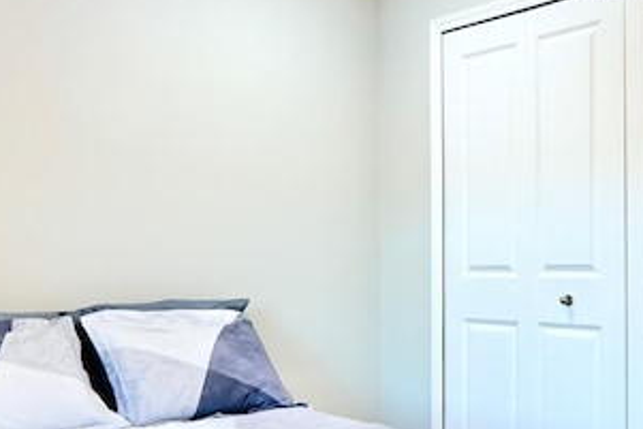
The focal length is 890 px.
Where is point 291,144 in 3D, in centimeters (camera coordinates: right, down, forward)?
(-13, -30, 393)

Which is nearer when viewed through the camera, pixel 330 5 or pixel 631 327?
pixel 631 327

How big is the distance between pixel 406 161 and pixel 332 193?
0.37 m

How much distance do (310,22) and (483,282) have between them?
138cm

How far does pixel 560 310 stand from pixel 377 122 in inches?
51.8

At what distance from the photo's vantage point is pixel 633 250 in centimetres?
315

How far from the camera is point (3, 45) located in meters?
3.16

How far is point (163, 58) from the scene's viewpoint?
140 inches

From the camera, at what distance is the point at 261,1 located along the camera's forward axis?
3.87 metres

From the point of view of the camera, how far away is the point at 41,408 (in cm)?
258

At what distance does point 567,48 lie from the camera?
3.41m

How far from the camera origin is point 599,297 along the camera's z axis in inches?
128

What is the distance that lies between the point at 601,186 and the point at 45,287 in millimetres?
2038

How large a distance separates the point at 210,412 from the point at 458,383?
1294 mm

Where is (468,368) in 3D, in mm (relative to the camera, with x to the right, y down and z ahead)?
(614, 645, 3734)

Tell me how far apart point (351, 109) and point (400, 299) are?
896 millimetres

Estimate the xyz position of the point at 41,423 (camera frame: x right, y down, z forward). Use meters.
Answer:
(-0.82, 0.62, 2.56)

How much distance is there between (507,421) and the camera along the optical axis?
357 cm

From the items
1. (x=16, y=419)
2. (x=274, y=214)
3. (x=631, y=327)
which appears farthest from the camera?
(x=274, y=214)

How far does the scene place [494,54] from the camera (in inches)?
145

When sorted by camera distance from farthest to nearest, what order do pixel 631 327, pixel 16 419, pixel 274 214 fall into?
pixel 274 214 > pixel 631 327 > pixel 16 419

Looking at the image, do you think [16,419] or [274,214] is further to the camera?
[274,214]
